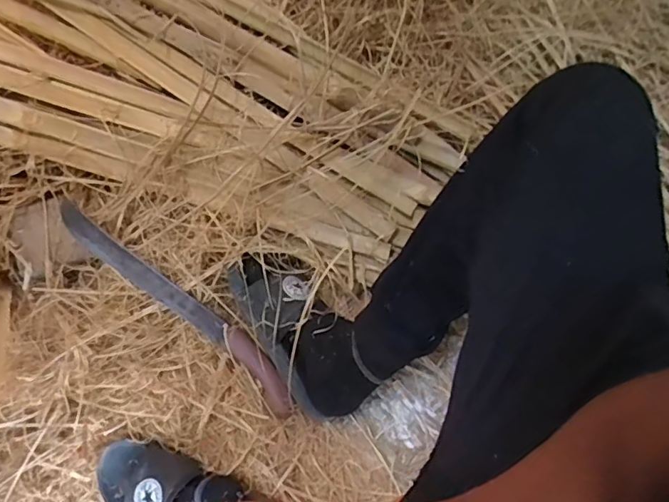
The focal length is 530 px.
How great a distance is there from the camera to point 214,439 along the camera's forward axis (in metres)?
0.687

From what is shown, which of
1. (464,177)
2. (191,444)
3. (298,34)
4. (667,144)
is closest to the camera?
(464,177)

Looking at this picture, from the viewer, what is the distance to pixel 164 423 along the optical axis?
68.4 centimetres

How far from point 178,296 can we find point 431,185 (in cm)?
38.7

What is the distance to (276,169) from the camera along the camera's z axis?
2.431ft

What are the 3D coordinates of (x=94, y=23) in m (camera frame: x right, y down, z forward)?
(-0.344, -0.326, 0.735)

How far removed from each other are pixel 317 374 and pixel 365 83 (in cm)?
40.8

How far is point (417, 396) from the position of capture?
2.460ft

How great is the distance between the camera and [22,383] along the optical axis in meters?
0.633

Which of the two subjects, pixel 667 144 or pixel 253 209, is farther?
pixel 667 144

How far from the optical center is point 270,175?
2.452ft

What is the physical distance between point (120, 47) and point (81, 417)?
515 millimetres

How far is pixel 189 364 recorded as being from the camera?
0.699m

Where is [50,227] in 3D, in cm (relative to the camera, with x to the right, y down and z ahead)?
(-41.0, -3.3, 73.7)

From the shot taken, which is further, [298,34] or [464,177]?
[298,34]

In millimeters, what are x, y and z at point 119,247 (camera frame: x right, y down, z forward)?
(-293, -4, 700)

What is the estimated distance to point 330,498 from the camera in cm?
68.7

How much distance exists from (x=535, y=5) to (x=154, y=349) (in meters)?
0.794

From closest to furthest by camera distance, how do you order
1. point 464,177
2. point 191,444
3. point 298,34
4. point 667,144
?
1. point 464,177
2. point 191,444
3. point 298,34
4. point 667,144

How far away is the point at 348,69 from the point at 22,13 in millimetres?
478

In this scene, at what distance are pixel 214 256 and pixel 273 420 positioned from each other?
0.763ft

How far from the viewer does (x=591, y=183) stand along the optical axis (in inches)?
19.40

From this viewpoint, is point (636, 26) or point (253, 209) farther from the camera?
point (636, 26)
